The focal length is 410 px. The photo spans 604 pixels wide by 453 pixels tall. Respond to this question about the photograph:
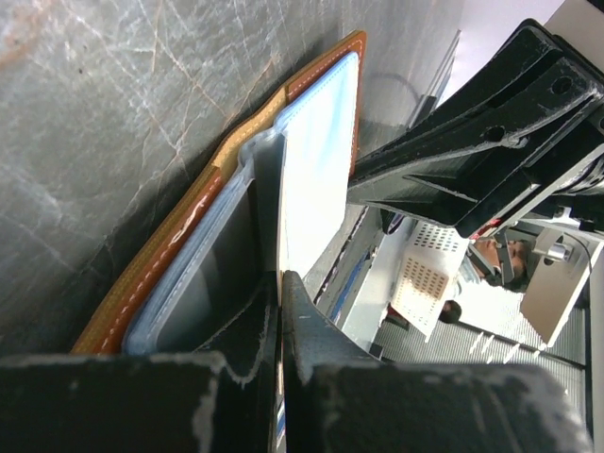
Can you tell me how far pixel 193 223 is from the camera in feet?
0.321

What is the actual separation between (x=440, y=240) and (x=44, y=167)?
2.611 feet

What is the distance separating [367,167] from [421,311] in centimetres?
70.8

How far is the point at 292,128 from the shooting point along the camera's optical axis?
13.1cm

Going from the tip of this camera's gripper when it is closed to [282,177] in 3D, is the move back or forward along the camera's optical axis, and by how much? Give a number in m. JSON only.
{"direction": "back", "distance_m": 0.020}

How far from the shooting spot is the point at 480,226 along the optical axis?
0.774 ft

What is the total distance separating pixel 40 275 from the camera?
70mm

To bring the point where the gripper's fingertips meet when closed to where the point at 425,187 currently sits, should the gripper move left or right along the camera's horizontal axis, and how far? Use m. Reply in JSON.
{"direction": "right", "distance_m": 0.077}

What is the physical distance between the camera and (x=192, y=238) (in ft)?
0.311

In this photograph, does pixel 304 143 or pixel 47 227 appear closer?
pixel 47 227

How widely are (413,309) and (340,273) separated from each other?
595mm

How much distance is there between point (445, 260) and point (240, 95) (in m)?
0.710

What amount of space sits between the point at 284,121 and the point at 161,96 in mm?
48

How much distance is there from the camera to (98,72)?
69mm

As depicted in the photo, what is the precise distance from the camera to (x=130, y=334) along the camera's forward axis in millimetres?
79

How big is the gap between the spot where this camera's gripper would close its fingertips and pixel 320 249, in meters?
0.055

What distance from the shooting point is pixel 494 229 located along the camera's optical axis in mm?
241

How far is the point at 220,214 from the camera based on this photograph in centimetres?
10.3

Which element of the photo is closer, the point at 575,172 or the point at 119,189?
the point at 119,189

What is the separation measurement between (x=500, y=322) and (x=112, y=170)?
4201mm

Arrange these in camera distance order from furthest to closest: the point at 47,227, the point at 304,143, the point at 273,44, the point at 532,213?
the point at 532,213
the point at 304,143
the point at 273,44
the point at 47,227

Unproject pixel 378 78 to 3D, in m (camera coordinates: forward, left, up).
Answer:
(0.251, -0.047, 0.090)

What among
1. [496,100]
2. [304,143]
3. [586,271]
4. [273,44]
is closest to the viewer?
[273,44]

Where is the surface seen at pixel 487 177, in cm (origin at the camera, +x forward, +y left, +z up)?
(22.6, -10.1, 2.7)

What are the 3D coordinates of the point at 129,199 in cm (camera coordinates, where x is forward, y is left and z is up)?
(8.5, 3.7, 0.6)

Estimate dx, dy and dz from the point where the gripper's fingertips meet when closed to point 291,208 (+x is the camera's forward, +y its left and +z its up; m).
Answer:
(0.006, -0.004, 0.026)

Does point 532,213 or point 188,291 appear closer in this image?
point 188,291
